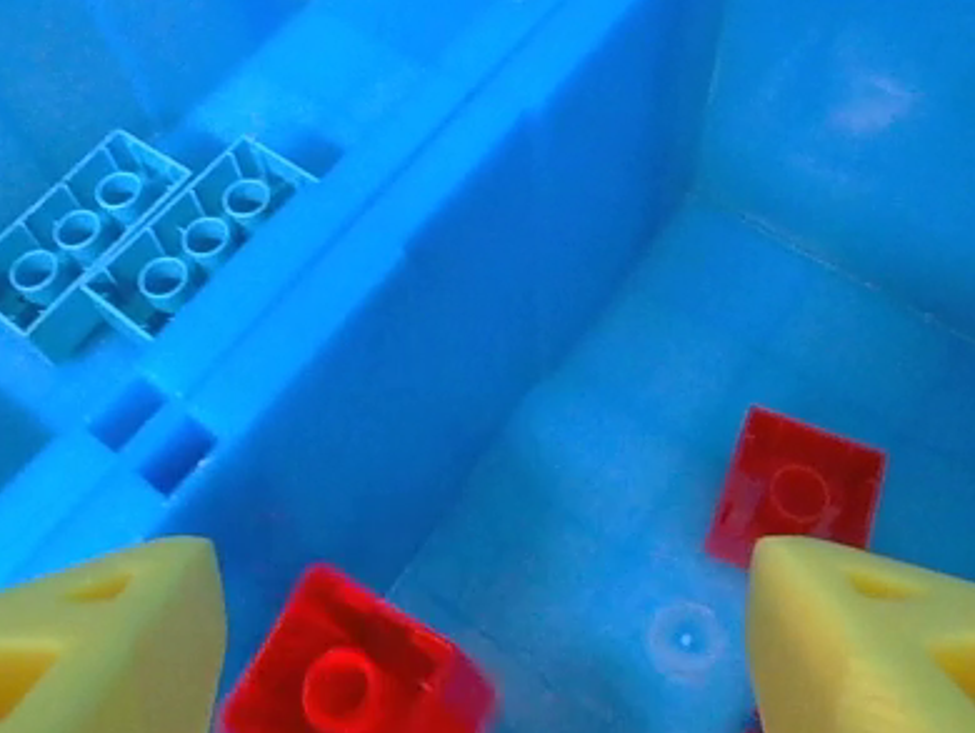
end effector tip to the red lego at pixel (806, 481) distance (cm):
14.7
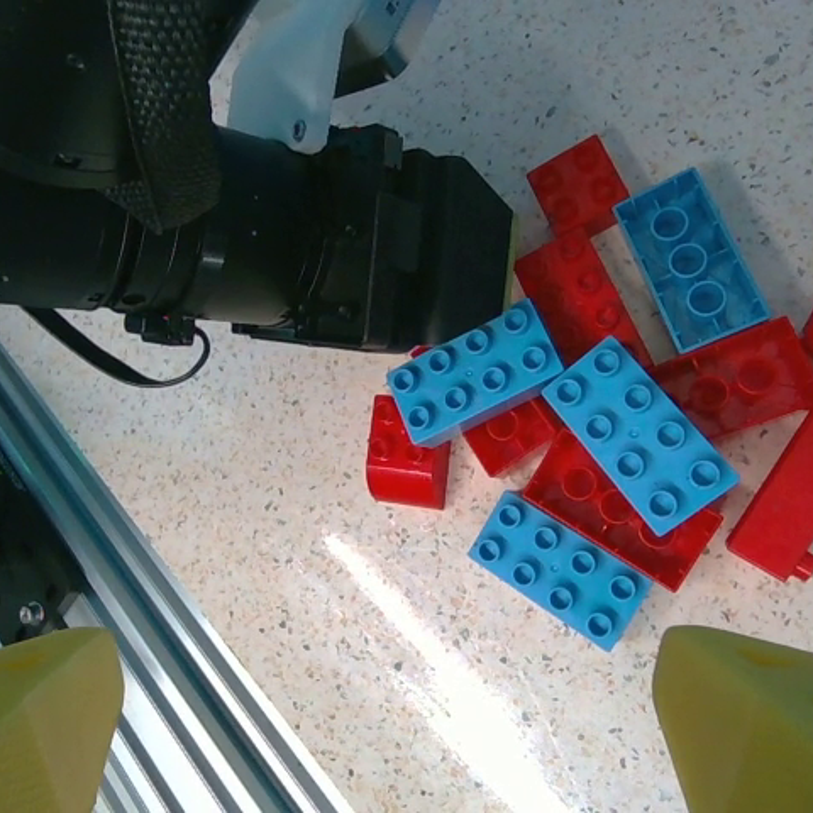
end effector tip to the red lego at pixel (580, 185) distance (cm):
22.8
